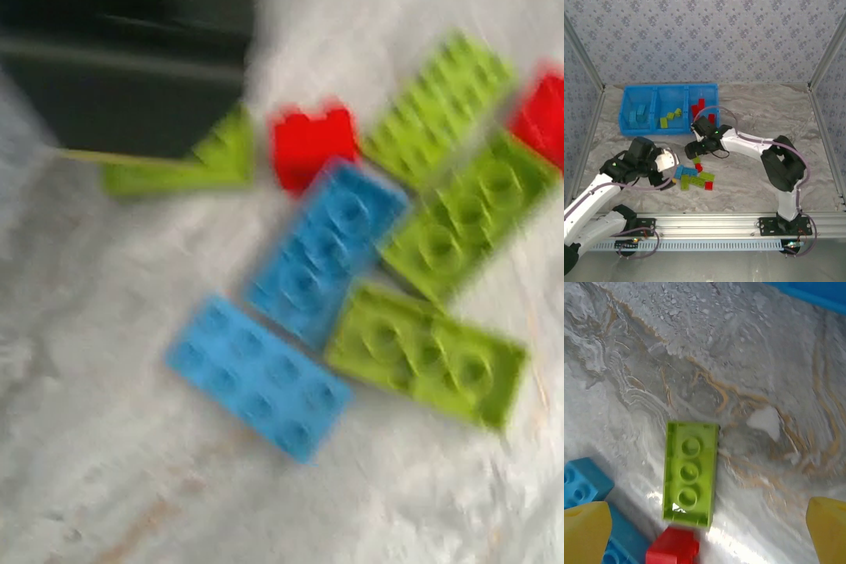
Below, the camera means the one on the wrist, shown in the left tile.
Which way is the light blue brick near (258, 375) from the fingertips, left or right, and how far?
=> left 0.4 in
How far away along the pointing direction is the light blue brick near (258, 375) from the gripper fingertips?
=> 4.5 in
